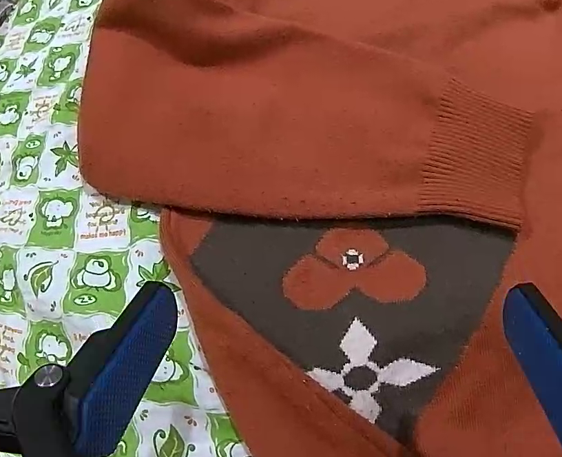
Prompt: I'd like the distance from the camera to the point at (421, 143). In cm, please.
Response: Depth: 22.5 centimetres.

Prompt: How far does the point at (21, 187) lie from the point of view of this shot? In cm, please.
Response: Approximately 27.0 centimetres.

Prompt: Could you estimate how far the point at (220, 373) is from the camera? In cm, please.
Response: It's 19.9 centimetres away.

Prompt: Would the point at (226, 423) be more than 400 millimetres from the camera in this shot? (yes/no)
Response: No

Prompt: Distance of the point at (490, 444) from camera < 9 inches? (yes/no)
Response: Yes

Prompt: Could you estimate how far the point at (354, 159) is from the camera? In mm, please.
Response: Estimated at 227 millimetres.

